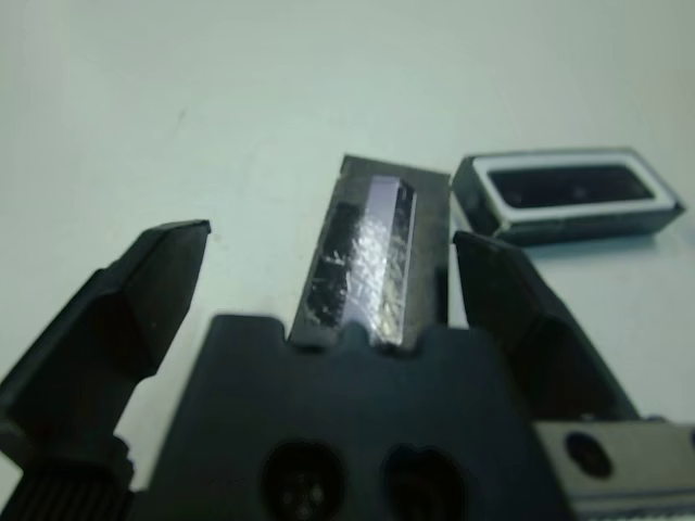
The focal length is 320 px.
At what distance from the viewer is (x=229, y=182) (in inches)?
7.16

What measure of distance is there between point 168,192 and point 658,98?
1.258 ft

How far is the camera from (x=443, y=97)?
0.237m

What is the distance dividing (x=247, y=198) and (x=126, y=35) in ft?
0.726

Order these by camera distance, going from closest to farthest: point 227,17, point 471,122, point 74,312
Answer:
point 74,312 < point 471,122 < point 227,17

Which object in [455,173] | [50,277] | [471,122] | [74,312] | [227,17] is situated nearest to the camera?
[74,312]

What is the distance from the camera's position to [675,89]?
266 mm

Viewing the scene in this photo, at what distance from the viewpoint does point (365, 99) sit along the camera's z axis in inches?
9.08

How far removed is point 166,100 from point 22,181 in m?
0.100

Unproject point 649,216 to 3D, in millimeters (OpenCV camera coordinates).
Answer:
(161, -23, 157)

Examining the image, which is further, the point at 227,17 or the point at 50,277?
the point at 227,17

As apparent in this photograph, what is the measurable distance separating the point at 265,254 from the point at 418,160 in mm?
113

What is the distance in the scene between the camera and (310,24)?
0.949ft

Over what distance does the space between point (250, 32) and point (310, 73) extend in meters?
0.083

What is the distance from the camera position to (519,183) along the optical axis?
0.528ft

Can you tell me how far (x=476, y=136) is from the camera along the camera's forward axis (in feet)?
0.700

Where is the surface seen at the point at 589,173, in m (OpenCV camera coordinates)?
(0.138, -0.047, 0.168)

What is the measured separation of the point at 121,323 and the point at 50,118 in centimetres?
22.0

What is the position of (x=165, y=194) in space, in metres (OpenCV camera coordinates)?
(-0.089, -0.037, 0.175)

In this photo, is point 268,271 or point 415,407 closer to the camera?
point 415,407

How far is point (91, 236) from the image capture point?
159 mm

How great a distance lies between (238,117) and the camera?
0.698 feet

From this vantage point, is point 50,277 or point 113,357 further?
point 50,277
